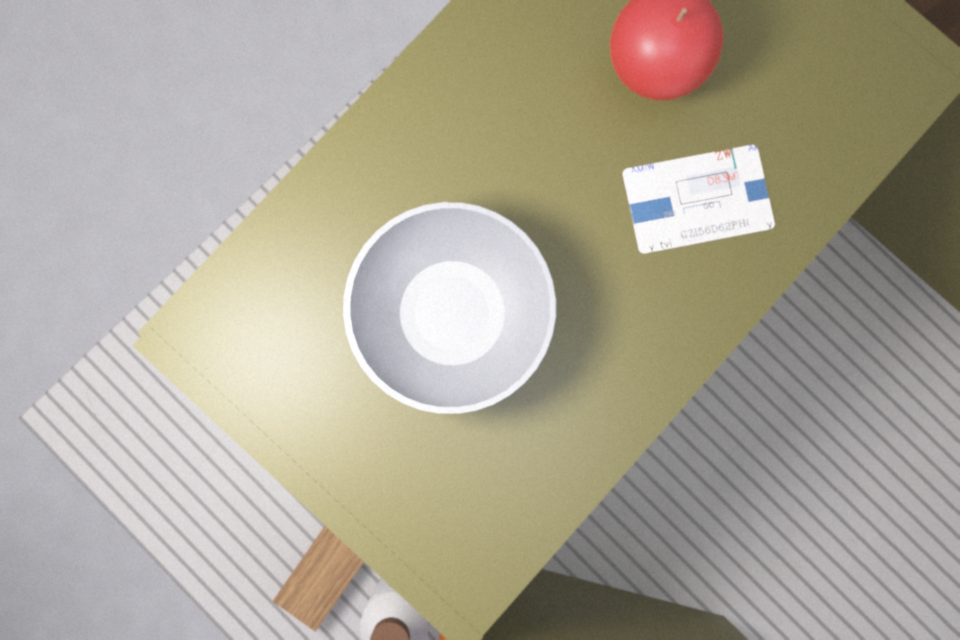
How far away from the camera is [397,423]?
45.7cm

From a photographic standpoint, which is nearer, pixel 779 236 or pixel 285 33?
pixel 779 236

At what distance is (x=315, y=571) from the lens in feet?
2.160

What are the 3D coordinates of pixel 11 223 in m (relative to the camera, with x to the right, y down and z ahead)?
(-0.961, -0.198, 1.538)

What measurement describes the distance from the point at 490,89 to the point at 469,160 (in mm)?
48

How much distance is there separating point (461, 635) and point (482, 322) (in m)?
0.187

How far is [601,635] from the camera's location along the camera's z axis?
20.98 inches

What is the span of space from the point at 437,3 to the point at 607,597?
4.313ft

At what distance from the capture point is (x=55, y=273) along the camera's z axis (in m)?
1.530

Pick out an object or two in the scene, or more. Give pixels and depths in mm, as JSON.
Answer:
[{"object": "card", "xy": [698, 199], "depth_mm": 467}]

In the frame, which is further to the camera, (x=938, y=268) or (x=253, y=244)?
(x=938, y=268)

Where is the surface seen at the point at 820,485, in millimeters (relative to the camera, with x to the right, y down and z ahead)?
(318, 154, 699)

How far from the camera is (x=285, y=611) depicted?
688 mm

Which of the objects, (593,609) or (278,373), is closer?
(278,373)

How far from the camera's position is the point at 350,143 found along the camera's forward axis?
0.469 meters

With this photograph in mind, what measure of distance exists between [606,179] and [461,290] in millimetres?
115

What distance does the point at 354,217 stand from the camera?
18.35 inches

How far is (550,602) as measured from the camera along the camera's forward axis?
58.4cm
